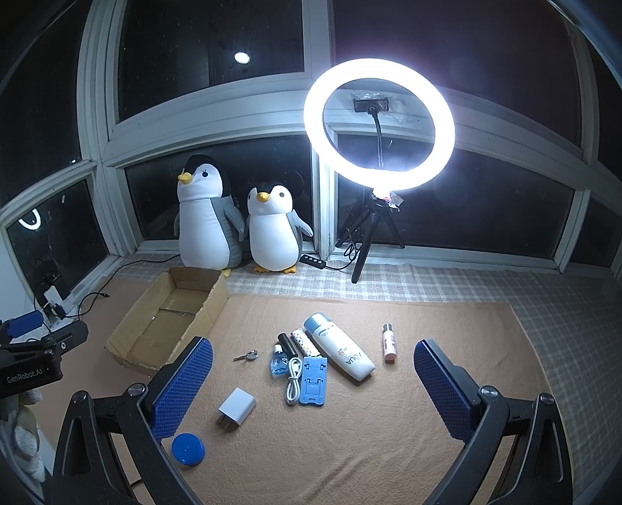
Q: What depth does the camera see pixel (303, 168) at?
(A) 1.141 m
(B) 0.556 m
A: B
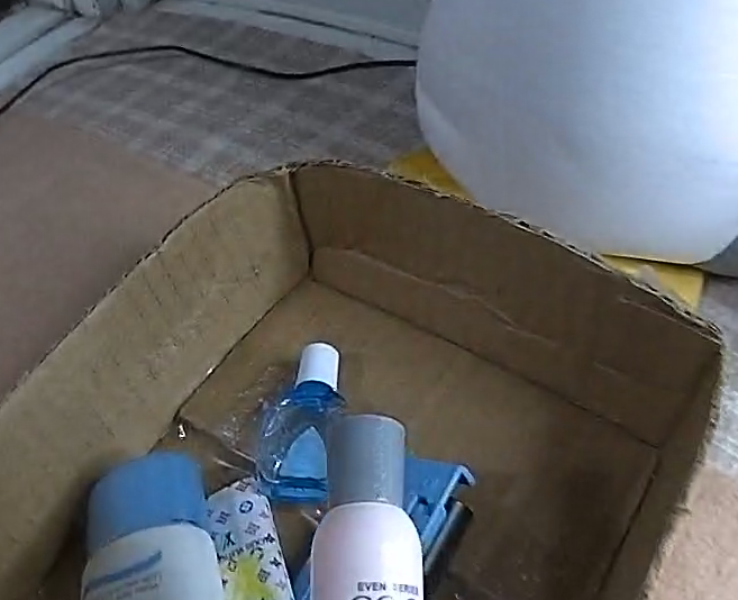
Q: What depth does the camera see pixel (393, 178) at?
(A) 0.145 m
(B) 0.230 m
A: B
